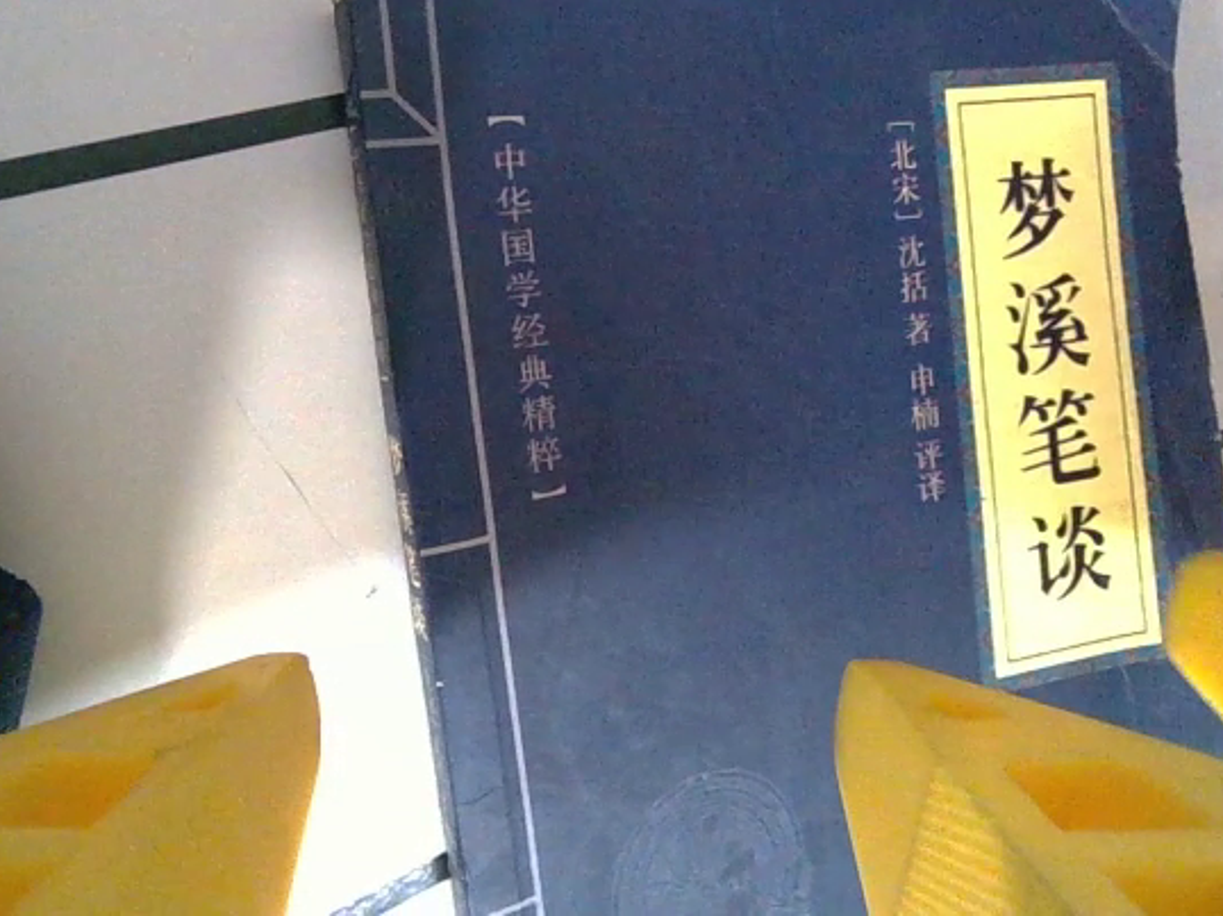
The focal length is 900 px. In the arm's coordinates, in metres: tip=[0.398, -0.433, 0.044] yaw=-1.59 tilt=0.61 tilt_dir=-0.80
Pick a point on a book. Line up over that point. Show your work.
Book: at (789, 319)
Going straight down, the gripper lands at: (497, 640)
Error right in the picture ≈ 0.042 m
Error up in the picture ≈ 0.041 m
Picture right, in the arm's axes = (cos(yaw), sin(yaw)) = (cos(-1.59), sin(-1.59)) = (-0.019, -1.000)
Picture up, in the arm's axes = (-sin(yaw), cos(yaw)) = (1.000, -0.019)
Move = error right × picture right + error up × picture up = 0.042 × (-0.019, -1.000) + 0.041 × (1.000, -0.019) = (0.040, -0.043) m
Target = tip + move = (0.398, -0.433) + (0.040, -0.043) = (0.438, -0.476) m
Distance to move = √(0.040² + (-0.043)²) = 0.059 m
Lined up before the move (within 0.02 m)? 0.059 ≥ 0.02, so no
